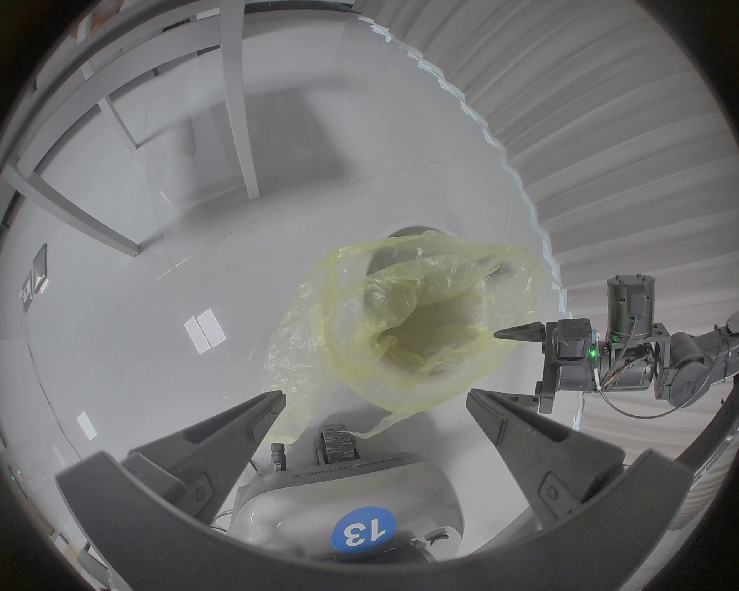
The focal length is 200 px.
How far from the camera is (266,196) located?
41.9 centimetres

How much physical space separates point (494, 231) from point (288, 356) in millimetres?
851

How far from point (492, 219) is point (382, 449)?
91.0 cm

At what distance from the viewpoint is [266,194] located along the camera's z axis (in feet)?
1.37

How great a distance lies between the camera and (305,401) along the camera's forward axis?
0.40 metres

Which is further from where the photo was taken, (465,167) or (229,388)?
(465,167)

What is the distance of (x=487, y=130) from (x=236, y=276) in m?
1.41

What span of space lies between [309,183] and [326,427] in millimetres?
571

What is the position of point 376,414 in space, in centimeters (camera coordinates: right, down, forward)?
(1.9, 30.1, 46.4)

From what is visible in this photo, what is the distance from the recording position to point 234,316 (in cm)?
37.3

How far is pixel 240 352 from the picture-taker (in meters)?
0.37

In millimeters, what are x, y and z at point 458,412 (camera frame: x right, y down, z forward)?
(294, 378, 563)

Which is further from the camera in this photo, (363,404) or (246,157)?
(363,404)

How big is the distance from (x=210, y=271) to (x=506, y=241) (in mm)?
1025

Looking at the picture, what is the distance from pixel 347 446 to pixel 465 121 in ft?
4.62

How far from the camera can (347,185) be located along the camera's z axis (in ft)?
1.64

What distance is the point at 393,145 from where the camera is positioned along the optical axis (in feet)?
1.88

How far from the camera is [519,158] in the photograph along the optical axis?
77.3cm

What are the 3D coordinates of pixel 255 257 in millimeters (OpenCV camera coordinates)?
(-249, -85, 401)

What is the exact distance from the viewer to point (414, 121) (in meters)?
0.63

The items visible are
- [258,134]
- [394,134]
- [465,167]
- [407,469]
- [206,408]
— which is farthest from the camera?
[465,167]

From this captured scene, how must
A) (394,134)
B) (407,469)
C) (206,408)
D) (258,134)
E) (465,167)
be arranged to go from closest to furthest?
1. (407,469)
2. (206,408)
3. (258,134)
4. (394,134)
5. (465,167)

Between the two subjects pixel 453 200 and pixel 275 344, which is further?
pixel 453 200
